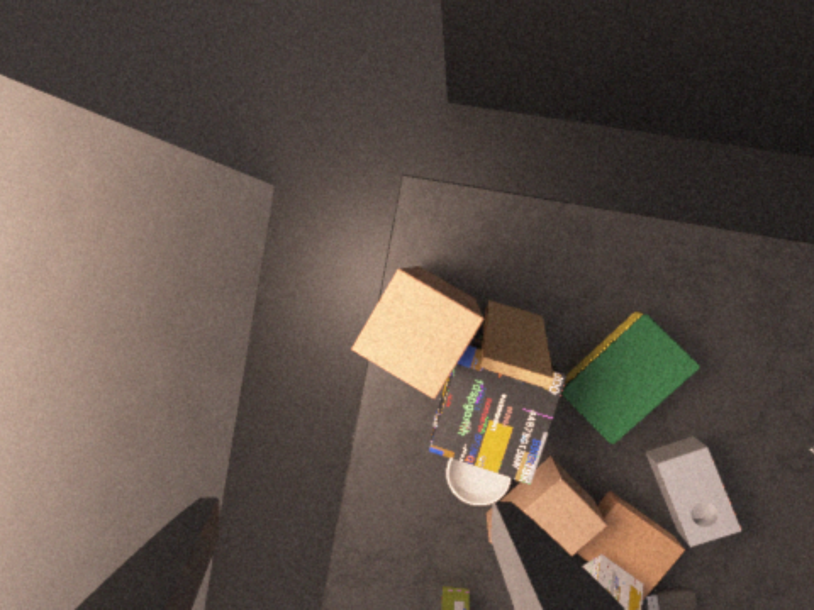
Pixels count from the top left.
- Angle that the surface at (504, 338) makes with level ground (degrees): 76
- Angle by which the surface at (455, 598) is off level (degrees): 90
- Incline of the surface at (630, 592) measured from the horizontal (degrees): 59
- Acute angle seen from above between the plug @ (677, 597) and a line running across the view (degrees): 10
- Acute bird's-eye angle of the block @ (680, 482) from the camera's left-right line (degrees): 68
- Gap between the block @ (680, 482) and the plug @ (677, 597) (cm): 5
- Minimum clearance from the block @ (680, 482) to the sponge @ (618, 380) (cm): 4
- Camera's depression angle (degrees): 84
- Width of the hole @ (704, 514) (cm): 2
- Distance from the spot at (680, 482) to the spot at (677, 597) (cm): 12
